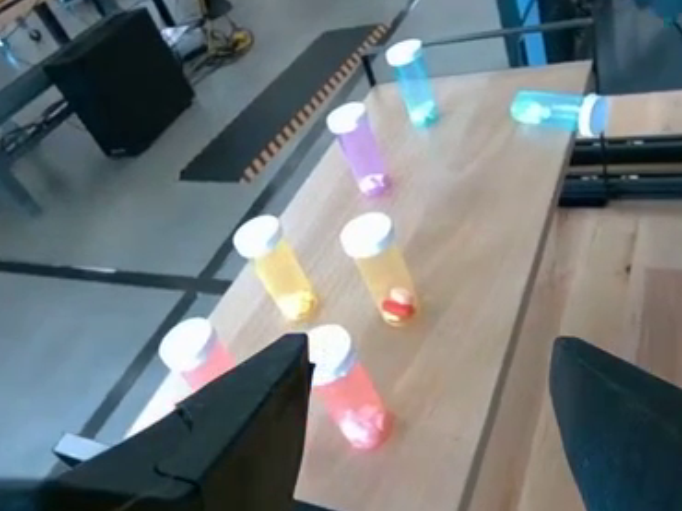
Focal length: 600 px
Prompt: Which would a tape measure from the camera show a bigger reading for, the pink bottle seen at (343, 388) or the pale blue-green bottle seen at (553, 109)?
1. the pink bottle
2. the pale blue-green bottle
Response: 2. the pale blue-green bottle

Prompt: Viewed from the camera, which direction does the pale blue-green bottle seen at (553, 109) move if it trades places with the pink bottle seen at (343, 388): left or right?
1. right
2. left
Response: 2. left

Prompt: If a push sent the yellow bottle seen at (258, 238) sliding away from the pale blue-green bottle seen at (553, 109), which direction would it head from the camera's viewpoint, left or right?
1. left
2. right
Response: 1. left

